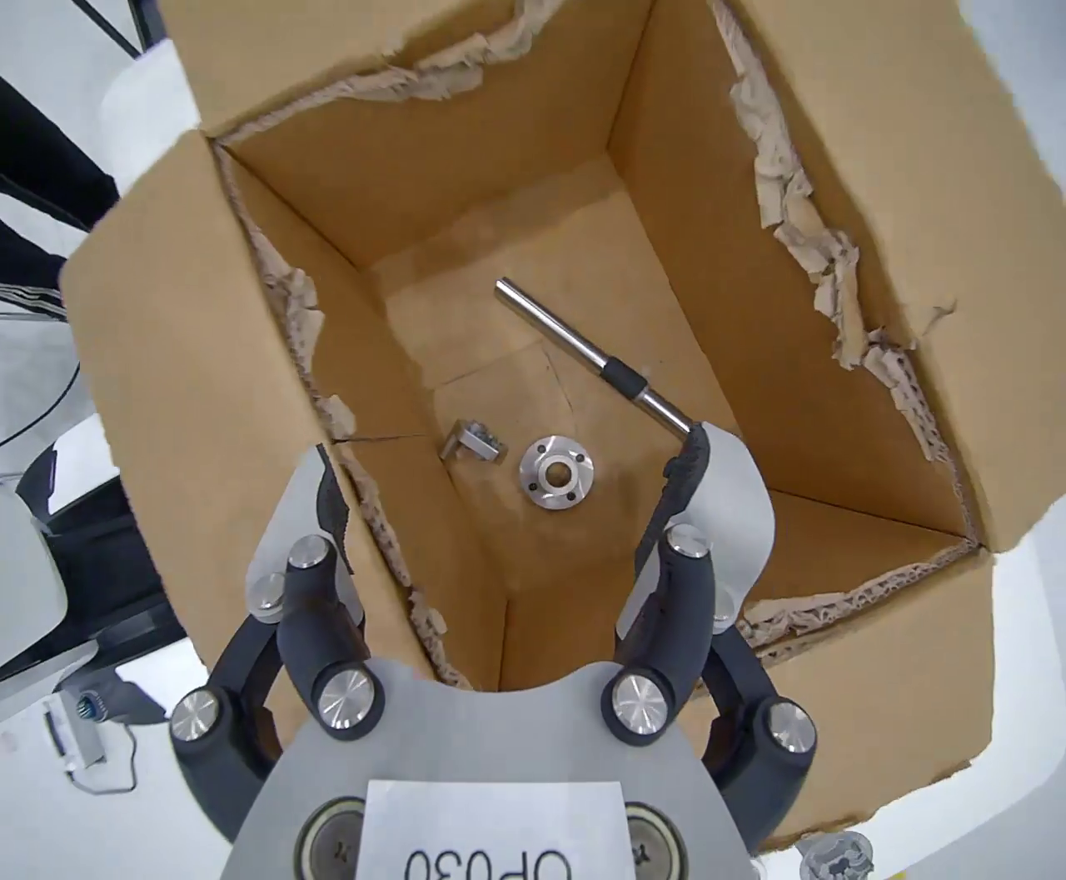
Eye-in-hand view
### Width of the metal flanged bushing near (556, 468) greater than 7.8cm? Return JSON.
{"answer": false}

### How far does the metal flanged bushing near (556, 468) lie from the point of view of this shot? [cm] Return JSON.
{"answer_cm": 29.7}

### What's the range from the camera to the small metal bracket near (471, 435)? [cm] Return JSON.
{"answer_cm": 29.5}

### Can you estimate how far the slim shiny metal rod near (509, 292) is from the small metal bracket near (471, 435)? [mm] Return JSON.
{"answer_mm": 113}

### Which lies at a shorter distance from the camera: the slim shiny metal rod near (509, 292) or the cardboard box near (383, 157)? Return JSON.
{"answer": "cardboard box"}

